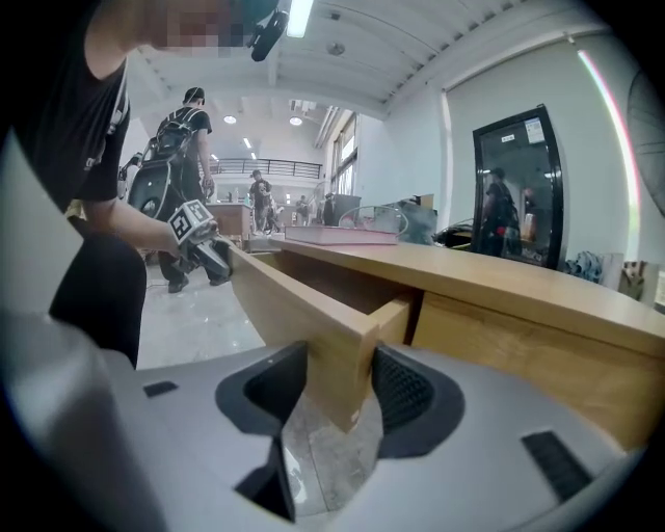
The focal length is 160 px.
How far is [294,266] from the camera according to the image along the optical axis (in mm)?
340

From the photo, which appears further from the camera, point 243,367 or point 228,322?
point 228,322

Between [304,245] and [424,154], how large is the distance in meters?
2.179

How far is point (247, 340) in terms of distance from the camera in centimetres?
59.1

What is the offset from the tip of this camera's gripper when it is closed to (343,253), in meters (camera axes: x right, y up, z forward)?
(0.011, 0.066, 0.070)

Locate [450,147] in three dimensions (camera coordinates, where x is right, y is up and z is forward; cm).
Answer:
(129.9, 137.9, 133.9)

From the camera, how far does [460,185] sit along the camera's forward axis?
1328 millimetres

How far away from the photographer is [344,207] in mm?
2608

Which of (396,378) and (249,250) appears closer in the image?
(396,378)

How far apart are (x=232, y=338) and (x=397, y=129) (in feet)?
10.367

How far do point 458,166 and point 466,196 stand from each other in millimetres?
378

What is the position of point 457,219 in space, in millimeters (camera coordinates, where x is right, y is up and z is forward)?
(1272, 483, 1417)

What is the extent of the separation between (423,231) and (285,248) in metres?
1.529

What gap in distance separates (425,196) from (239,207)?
2.158 meters

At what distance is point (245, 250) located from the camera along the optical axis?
1.854m

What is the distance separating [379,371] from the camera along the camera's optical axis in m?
0.078

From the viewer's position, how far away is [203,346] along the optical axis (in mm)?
490

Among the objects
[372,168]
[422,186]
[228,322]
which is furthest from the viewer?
[372,168]

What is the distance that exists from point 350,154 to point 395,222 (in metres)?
4.178

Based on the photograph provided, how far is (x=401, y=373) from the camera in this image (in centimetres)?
6.5

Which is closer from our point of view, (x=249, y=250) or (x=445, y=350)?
(x=445, y=350)

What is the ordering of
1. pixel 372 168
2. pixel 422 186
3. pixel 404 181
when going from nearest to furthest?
pixel 422 186
pixel 404 181
pixel 372 168

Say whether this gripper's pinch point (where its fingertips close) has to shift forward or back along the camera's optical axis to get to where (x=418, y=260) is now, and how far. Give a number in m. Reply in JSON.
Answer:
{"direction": "forward", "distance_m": 0.057}

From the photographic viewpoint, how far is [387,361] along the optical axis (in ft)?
0.240

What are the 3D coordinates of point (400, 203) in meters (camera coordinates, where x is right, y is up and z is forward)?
(0.561, 0.566, 1.333)

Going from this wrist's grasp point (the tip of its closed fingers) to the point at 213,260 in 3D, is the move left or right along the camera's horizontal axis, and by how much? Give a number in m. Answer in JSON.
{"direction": "left", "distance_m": 0.260}

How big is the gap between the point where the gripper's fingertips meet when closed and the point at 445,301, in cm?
9.3
